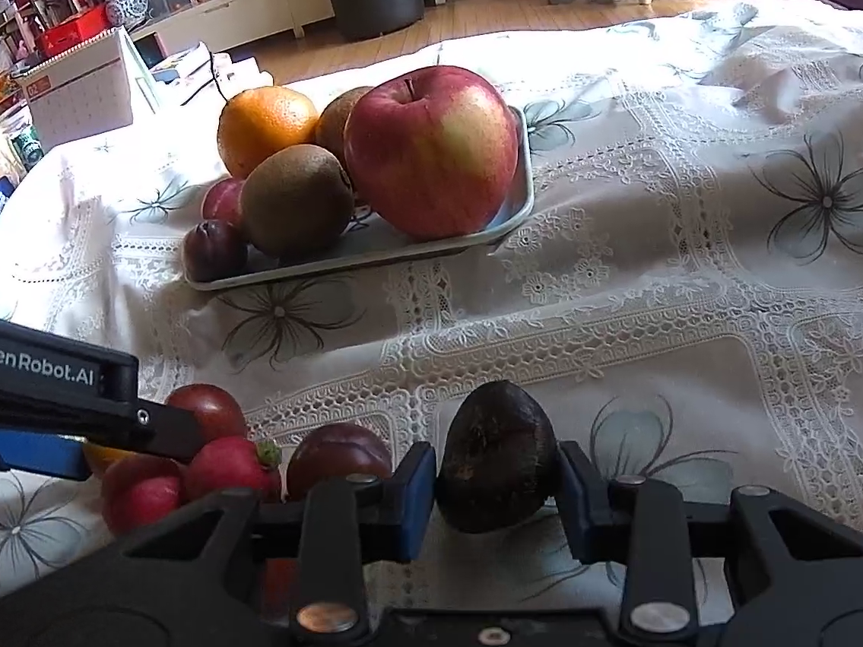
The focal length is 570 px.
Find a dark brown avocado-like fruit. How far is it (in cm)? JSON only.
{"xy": [502, 457], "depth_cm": 12.7}
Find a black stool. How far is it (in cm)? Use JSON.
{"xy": [375, 1], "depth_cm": 203.4}
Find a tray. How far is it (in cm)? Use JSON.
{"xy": [370, 241], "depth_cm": 26.9}
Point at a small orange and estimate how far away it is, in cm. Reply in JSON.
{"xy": [264, 121], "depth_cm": 30.2}
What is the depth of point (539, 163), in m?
0.292
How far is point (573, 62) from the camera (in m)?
0.439
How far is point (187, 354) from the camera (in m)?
0.262
